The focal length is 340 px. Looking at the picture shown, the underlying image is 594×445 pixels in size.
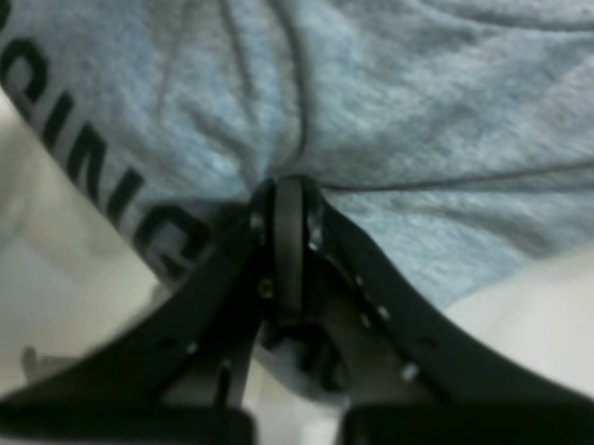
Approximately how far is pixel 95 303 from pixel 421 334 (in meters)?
0.118

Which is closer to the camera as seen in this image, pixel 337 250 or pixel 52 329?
pixel 337 250

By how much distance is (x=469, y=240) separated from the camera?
106 mm

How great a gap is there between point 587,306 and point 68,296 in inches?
6.93

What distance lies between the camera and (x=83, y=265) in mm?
128

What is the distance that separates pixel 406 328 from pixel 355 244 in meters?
0.030

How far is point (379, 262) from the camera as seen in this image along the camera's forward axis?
0.257ft

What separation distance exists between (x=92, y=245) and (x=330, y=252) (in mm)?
93

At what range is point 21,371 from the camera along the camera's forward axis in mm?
133

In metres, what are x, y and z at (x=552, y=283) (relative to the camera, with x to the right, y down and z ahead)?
(0.081, 0.019, 0.102)

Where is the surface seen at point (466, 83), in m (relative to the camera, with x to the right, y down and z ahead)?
(0.053, -0.044, 0.104)

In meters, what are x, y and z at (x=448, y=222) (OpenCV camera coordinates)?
(0.048, 0.000, 0.106)

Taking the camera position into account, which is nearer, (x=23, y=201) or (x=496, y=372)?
(x=496, y=372)

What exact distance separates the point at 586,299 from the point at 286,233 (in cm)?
9.6

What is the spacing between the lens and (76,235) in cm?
12.8

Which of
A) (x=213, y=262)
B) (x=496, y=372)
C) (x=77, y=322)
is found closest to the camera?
(x=496, y=372)

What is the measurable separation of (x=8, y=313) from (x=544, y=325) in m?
0.187

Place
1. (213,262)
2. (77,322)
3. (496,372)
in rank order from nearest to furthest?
(496,372) → (213,262) → (77,322)

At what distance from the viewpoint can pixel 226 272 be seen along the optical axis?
3.00 inches

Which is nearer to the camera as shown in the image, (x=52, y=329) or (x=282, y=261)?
(x=282, y=261)

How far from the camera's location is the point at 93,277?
12.7 cm

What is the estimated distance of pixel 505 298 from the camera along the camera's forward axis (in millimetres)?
105

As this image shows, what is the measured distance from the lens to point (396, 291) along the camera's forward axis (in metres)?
0.069
